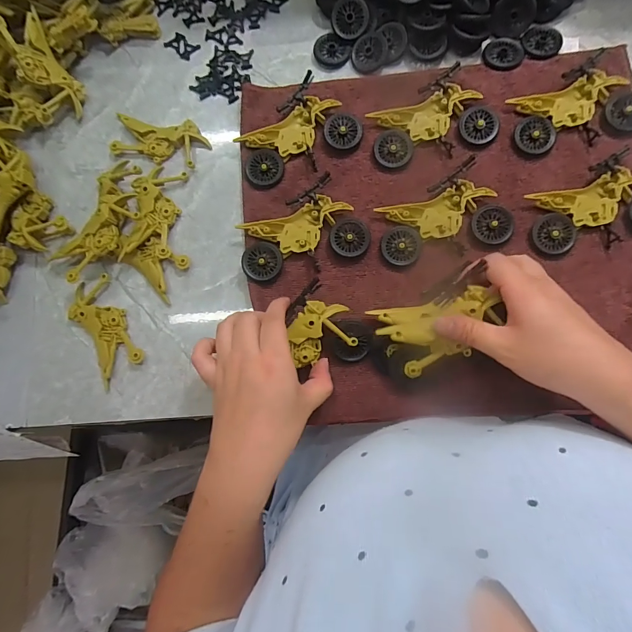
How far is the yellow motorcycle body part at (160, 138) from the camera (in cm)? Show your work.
Edge pixels: (110, 144), (211, 149)
Actual size ≈ 10.3 cm
Size in pixels = √((211 − 110)² + (149 − 144)²) = 101 px
Focal length ≈ 380 px
Depth = focal length × actual size ÷ size in pixels = 380 × 10.3 ÷ 101 = 38.8 cm
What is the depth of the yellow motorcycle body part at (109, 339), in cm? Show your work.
Edge pixels: (99, 279), (141, 364)
Actual size ≈ 9.0 cm
Size in pixels = √((141 − 99)² + (364 − 279)²) = 95 px
Depth = focal length × actual size ÷ size in pixels = 380 × 9.0 ÷ 95 = 36.0 cm
